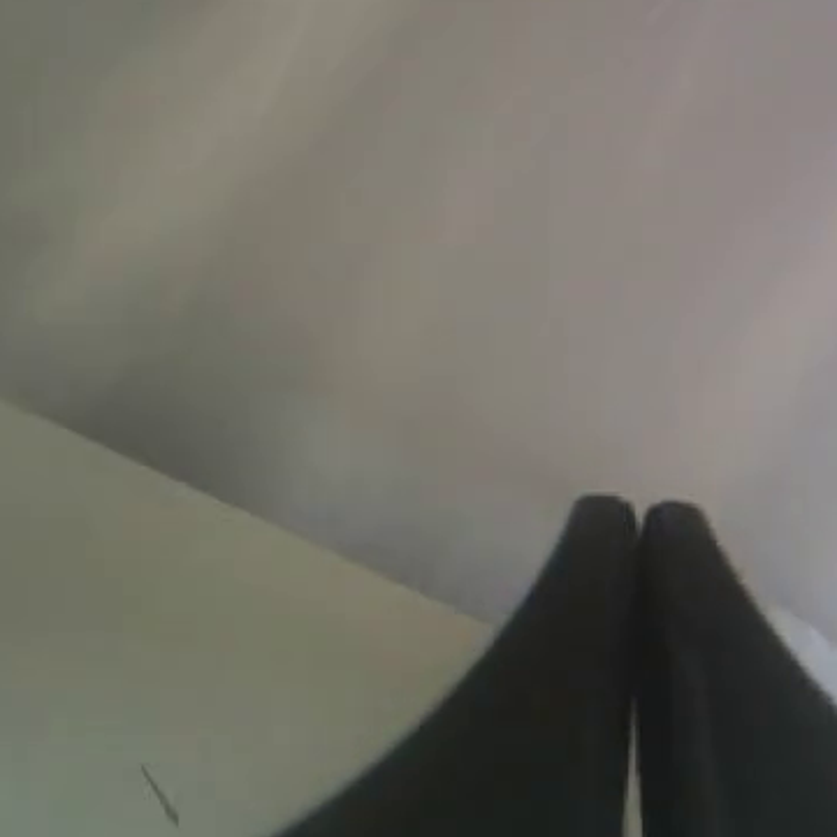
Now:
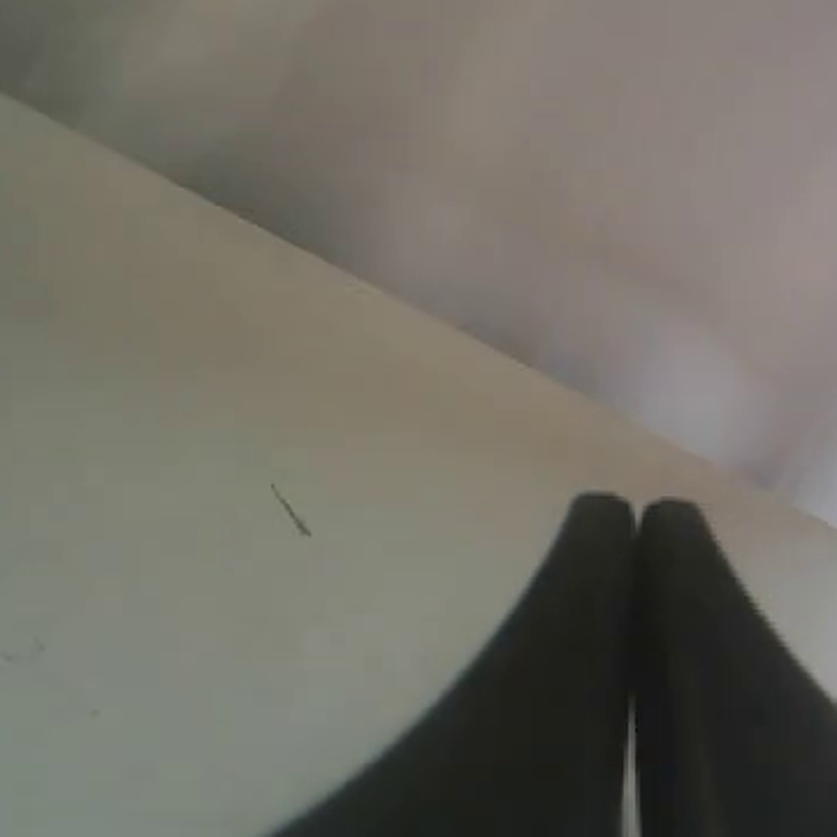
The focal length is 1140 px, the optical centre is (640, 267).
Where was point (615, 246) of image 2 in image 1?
[509, 465]
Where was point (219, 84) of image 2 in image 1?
[112, 319]
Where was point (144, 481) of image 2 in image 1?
[7, 776]
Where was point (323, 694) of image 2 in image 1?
out of view
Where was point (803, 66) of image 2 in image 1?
[682, 291]
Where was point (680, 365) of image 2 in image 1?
hidden
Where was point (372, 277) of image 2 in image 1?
[264, 503]
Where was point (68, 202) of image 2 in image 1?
out of view
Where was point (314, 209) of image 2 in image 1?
[206, 438]
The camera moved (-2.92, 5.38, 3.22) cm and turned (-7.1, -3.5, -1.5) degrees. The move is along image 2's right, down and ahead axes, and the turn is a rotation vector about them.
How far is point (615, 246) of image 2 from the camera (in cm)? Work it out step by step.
Same point in image 1: (509, 465)
Lens distortion: small
Corrected for the turn = (509, 465) rotated by (7.1, 3.5, 1.5) degrees = (577, 319)
Disparity in y = 319 − 246 = 73 px
Pixels from centre = 319 − 267 = 52 px
Depth = (focal length × move down − pixels from centre × move ahead) / disparity = (1140 × 5.38 − 52 × 3.22) / 73 = (6133.2 − 167.44) / 73 = 5965.76 / 73 = 81.7 cm
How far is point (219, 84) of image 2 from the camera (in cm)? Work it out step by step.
Same point in image 1: (112, 319)
Lens distortion: small
Corrected for the turn = (112, 319) rotated by (7.1, 3.5, 1.5) degrees = (194, 165)
Disparity in y = 165 − 84 = 81 px
Pixels from centre = 165 − 267 = -102 px
Depth = (focal length × move down − pixels from centre × move ahead) / disparity = (1140 × 5.38 − (-102) × 3.22) / 81 = (6133.2 − (-328.44)) / 81 = 6461.64 / 81 = 79.8 cm
